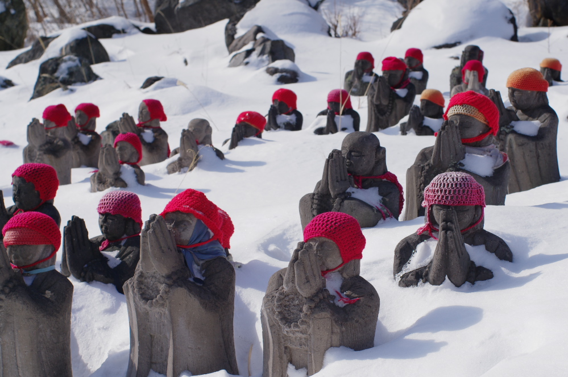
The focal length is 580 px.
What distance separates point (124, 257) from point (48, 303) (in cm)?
91

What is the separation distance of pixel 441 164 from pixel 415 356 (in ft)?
6.76

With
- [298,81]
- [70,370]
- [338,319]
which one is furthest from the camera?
[298,81]

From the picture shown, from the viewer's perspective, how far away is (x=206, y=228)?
123 inches

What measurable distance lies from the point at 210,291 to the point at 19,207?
2343 millimetres

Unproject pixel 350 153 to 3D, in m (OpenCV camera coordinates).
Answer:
(0.49, -0.26, 4.30)

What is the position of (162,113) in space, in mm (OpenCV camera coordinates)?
(-1741, -1074, 8281)

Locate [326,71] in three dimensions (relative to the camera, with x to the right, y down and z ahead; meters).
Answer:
(1.02, -2.79, 13.86)

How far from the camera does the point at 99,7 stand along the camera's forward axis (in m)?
23.8

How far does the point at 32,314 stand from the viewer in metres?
2.91

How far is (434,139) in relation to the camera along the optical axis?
737 centimetres

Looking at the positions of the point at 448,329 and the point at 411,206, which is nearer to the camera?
the point at 448,329

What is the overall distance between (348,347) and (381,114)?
642 centimetres

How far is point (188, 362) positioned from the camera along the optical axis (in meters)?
2.88

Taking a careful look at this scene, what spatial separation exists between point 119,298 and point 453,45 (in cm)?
1230

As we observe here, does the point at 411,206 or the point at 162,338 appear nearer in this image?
the point at 162,338

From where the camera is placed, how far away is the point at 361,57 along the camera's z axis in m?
11.3

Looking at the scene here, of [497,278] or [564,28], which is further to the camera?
[564,28]

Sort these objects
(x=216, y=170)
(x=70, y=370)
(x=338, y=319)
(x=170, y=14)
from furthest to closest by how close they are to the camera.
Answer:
(x=170, y=14) → (x=216, y=170) → (x=70, y=370) → (x=338, y=319)

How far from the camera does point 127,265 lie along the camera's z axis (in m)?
3.83

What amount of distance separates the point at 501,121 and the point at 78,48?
12.8m

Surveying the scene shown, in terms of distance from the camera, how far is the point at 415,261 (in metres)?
3.21

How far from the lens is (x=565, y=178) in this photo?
225 inches
